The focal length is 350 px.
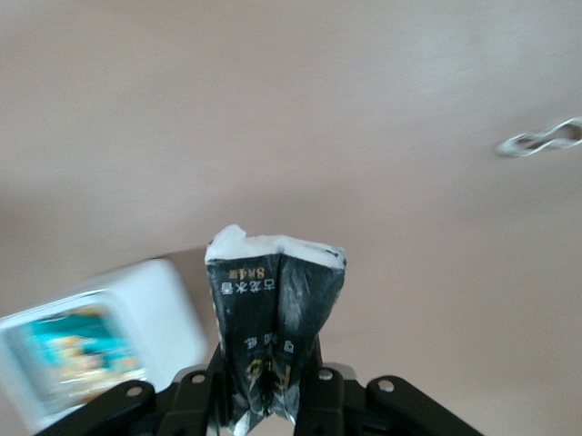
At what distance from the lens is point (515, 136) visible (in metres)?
0.354

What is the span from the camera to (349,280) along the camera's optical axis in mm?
409

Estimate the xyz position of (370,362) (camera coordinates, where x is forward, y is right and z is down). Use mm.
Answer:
(428, 95, 175)

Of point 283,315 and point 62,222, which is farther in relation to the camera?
point 62,222

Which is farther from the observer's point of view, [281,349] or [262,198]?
[262,198]

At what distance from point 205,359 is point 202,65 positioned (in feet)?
1.119

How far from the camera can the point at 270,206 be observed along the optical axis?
0.402 metres

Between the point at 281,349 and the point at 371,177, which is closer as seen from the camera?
the point at 281,349

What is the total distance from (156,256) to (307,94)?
26.5cm

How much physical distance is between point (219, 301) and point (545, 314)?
1.362 ft

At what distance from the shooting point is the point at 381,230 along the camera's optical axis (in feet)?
1.282

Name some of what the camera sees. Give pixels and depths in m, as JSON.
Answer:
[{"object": "black packet", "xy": [273, 317], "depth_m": 0.116}]

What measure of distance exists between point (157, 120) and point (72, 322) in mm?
230

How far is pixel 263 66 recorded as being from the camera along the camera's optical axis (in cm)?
37.0

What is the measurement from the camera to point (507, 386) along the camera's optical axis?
0.410 metres

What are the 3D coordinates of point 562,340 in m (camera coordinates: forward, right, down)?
(0.389, 0.301, 0.135)

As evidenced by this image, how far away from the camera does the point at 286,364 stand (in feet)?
0.389

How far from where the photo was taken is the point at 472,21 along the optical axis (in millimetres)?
334
